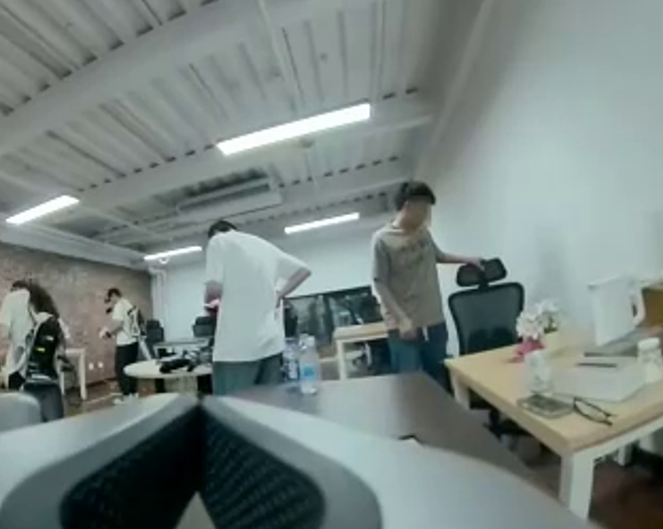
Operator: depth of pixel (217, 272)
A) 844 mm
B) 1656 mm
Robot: B) 1656 mm
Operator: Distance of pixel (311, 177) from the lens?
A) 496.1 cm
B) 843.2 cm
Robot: A) 496.1 cm
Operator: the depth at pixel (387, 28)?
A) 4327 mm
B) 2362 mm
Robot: B) 2362 mm
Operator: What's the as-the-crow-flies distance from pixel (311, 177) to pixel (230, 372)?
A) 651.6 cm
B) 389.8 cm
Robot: B) 389.8 cm
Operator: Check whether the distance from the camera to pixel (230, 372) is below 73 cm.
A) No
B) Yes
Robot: A) No
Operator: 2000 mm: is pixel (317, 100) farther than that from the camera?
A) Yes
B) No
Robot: A) Yes
